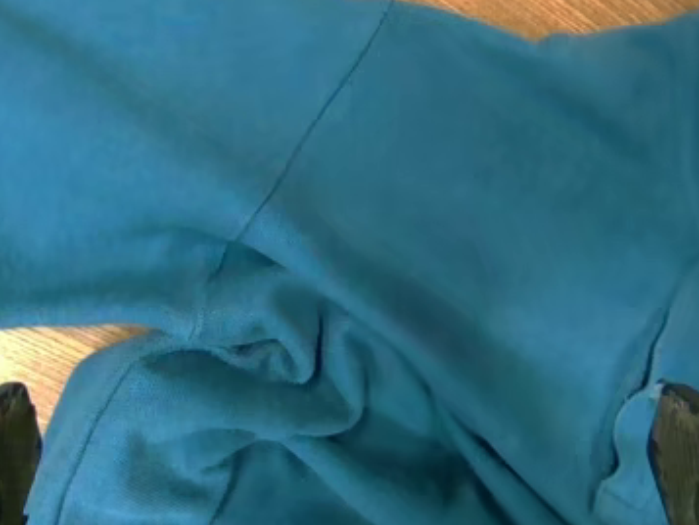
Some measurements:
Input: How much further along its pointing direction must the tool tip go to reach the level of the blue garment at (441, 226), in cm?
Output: Roughly 16.5 cm
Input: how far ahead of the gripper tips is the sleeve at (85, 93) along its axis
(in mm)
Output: Roughly 155 mm
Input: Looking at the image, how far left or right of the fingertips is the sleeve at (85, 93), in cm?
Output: 9.7 cm to the left
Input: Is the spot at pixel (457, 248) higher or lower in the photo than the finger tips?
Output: Higher
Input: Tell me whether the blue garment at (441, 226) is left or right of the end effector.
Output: Right
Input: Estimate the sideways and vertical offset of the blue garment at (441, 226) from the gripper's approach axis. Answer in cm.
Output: 3.9 cm to the right and 6.0 cm down
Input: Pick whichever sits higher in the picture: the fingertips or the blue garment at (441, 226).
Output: The blue garment at (441, 226)
